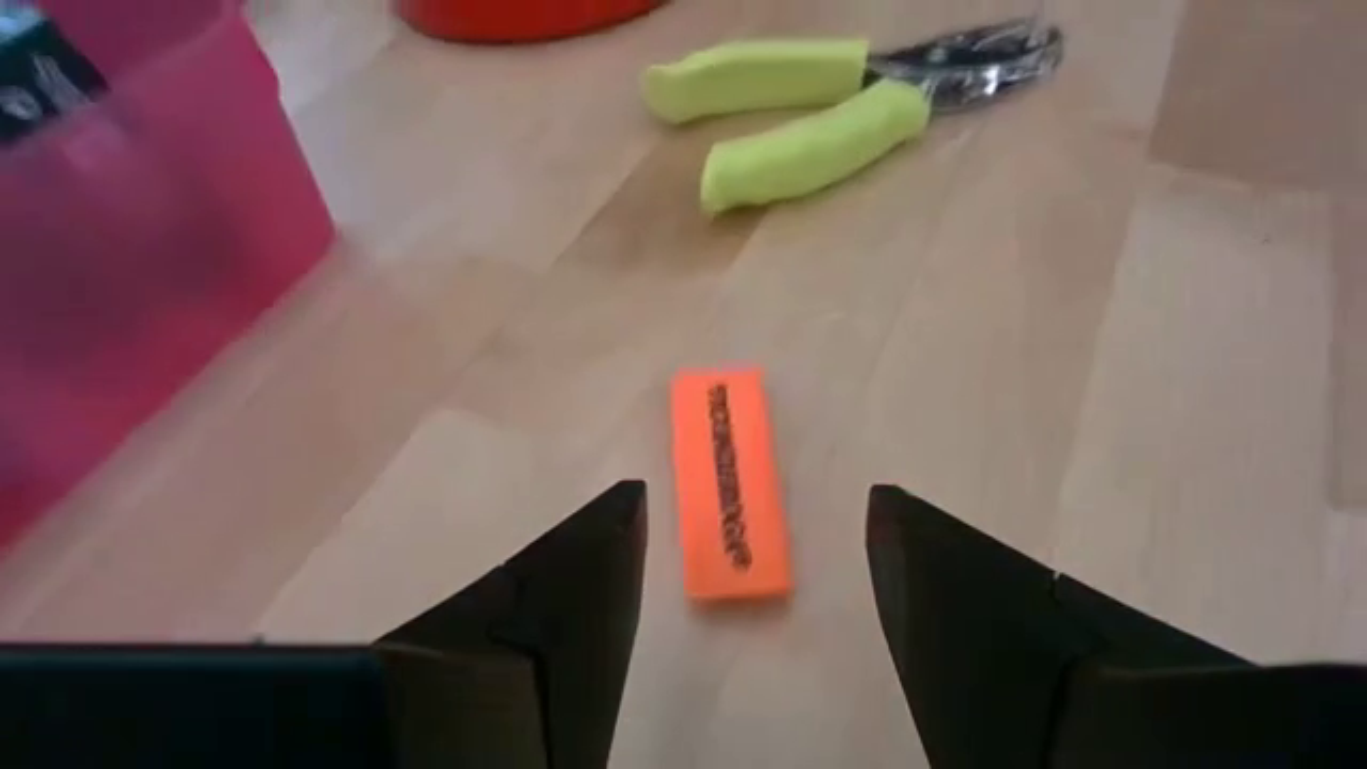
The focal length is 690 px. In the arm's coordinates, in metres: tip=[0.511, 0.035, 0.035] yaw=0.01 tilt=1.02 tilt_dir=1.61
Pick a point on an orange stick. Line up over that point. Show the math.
Orange stick: pixel (729, 483)
Where the gripper would land: (752, 582)
Gap right in the image ≈ -0.003 m
Gap up in the image ≈ 0.021 m
Image right, in the arm's axes = (cos(yaw), sin(yaw)) = (cos(0.01), sin(0.01)) = (1.000, 0.010)
Image up, in the arm's axes = (-sin(yaw), cos(yaw)) = (-0.010, 1.000)
Move = gap right · image right + gap up · image up = -0.003 · (1.000, 0.010) + 0.021 · (-0.010, 1.000) = (-0.003, 0.021) m
New position = tip + move = (0.511, 0.035) + (-0.003, 0.021) = (0.508, 0.056) m
Length of the move = √((-0.003)² + 0.021²) = 0.021 m
Lined up before the move (within 0.02 m)? 0.021 ≥ 0.02, so no
